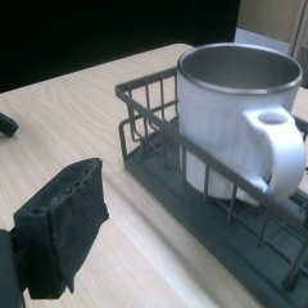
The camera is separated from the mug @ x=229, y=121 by 0.17m.
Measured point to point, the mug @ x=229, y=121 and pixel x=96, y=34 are 0.90m apart.
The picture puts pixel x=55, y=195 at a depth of 0.07m.
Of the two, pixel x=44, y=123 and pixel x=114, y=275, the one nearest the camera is pixel x=114, y=275.
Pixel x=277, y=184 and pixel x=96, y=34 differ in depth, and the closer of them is pixel x=277, y=184.
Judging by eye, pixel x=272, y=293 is 0.20m from the camera.
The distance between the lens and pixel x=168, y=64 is 0.58m.
